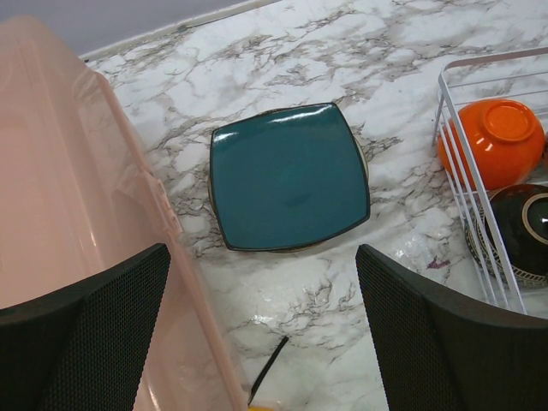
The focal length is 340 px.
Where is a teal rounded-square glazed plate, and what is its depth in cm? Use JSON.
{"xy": [288, 175], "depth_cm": 41.5}
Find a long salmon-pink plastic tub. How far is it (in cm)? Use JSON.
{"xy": [84, 205], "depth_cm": 23.8}
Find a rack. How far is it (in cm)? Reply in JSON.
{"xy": [516, 74], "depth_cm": 46.6}
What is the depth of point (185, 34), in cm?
57.3
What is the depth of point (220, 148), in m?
0.431
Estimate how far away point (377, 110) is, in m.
0.473
